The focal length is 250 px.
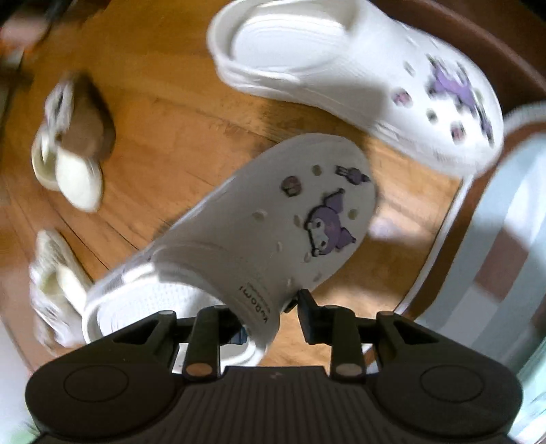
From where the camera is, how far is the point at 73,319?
36.5 cm

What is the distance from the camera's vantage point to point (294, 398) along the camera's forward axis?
4.8 centimetres

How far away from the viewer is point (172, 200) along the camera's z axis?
0.288 meters

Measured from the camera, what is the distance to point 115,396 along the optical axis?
0.134ft

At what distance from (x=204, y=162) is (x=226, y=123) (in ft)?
0.165

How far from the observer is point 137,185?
0.989ft

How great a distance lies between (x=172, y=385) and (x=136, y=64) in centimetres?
41.5

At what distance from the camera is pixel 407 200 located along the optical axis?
21.3 cm

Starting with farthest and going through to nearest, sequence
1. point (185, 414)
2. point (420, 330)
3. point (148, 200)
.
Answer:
point (148, 200), point (420, 330), point (185, 414)

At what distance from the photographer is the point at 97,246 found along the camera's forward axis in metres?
0.349

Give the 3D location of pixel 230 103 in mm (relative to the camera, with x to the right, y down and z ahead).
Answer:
(-49, -144, 248)

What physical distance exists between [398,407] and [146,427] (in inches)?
2.10

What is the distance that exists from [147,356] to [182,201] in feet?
0.815

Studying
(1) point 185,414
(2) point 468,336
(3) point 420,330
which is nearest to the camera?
(1) point 185,414

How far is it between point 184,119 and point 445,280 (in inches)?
13.20

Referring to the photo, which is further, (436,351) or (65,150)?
(65,150)

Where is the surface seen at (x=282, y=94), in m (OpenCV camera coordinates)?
(0.007, -0.127, 0.205)

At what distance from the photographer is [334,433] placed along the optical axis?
37 mm

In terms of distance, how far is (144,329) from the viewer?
7.4 cm

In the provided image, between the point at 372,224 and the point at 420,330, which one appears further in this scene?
the point at 372,224

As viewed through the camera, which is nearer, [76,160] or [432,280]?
[432,280]

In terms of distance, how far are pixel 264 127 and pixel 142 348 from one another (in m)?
0.232

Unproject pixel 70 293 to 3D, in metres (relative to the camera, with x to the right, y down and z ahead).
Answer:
(-0.398, 0.113, 0.365)
